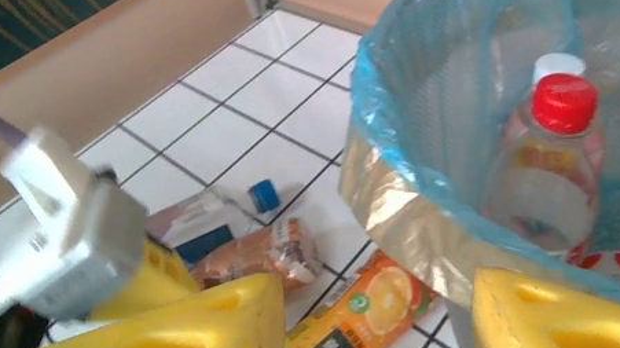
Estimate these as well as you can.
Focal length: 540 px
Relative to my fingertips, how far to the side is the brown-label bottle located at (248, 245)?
4.0 inches to the left
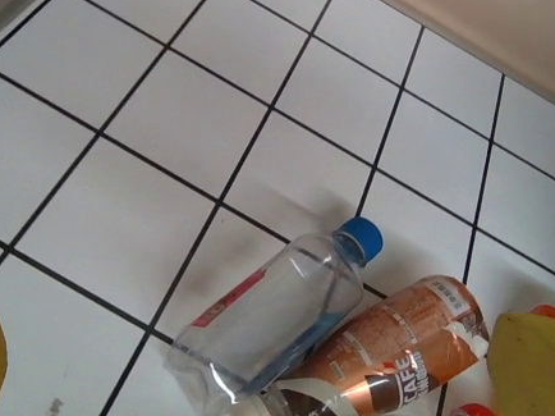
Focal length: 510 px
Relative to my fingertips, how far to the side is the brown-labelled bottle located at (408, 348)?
3.8 inches to the right
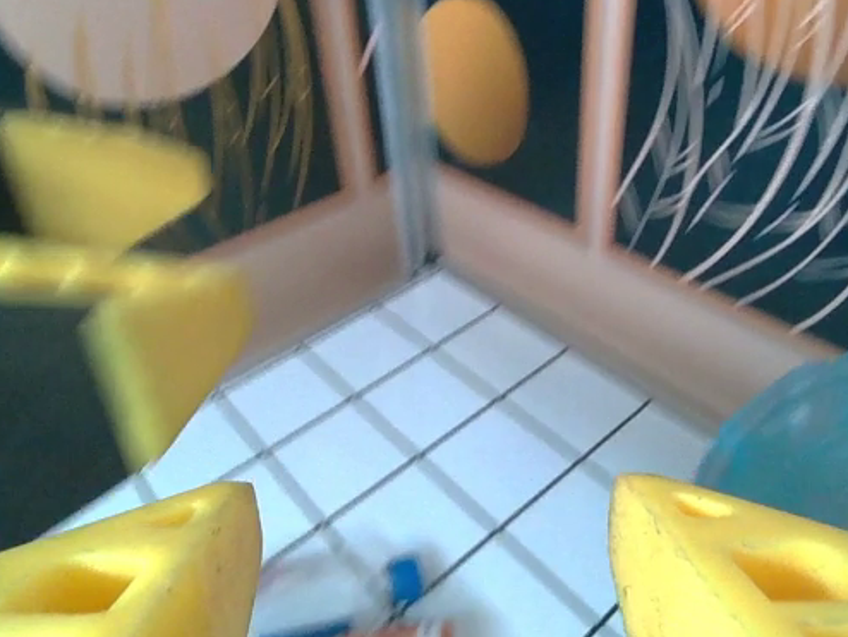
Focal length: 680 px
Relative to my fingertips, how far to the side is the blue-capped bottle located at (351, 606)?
1.9 inches to the left
